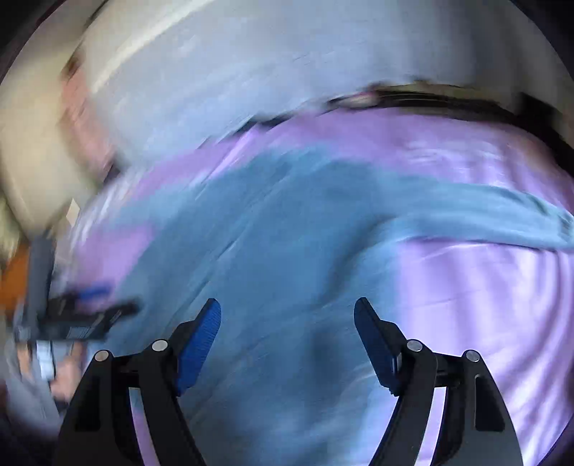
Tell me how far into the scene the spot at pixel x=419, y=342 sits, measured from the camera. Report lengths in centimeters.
~7.0 centimeters
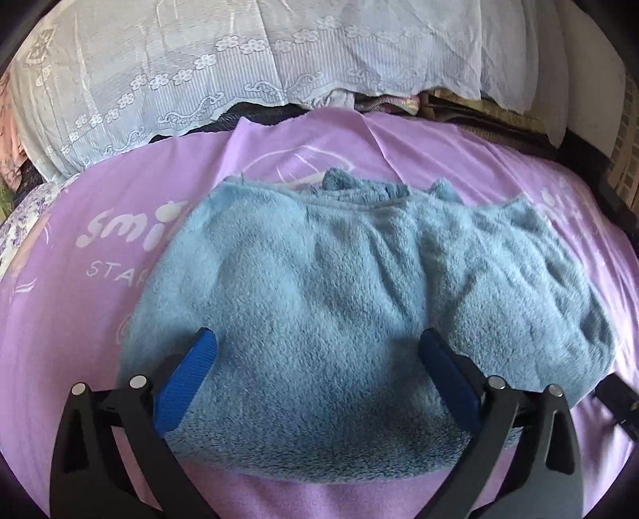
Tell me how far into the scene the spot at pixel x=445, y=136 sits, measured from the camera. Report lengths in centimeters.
~35.5 centimeters
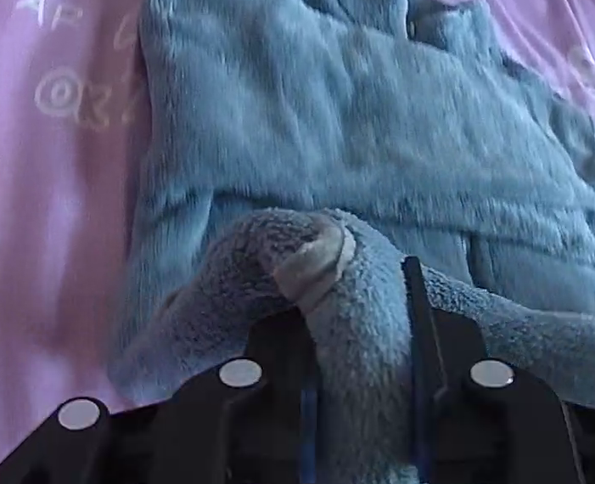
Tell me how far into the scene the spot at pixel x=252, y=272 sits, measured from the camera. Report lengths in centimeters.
~11.4 centimeters
